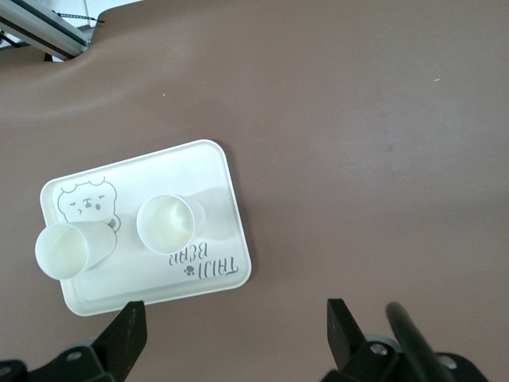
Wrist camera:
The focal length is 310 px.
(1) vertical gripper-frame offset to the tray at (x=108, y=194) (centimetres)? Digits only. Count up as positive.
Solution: 2.0
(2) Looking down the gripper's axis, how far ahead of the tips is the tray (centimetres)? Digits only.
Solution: 32.0
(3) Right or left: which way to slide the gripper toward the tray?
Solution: left
